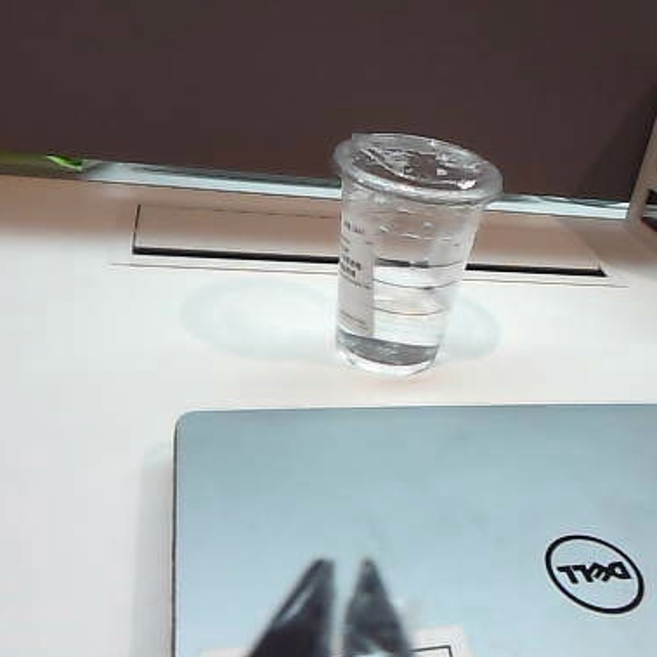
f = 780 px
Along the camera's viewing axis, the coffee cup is 0.421 m out.
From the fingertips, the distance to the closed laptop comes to 0.247 m.
